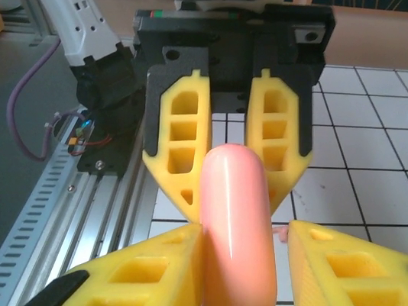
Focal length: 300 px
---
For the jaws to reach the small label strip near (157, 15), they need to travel 4.1 cm left, 5.6 cm up and 8.2 cm forward.
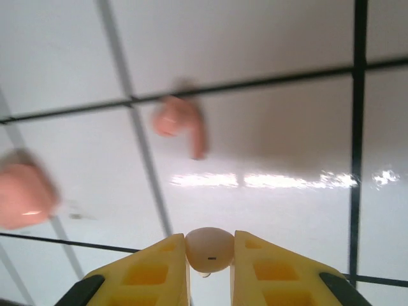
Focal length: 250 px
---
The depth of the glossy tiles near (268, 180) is 11.9 cm.
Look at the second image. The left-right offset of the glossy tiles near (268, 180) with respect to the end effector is 2.8 cm right.
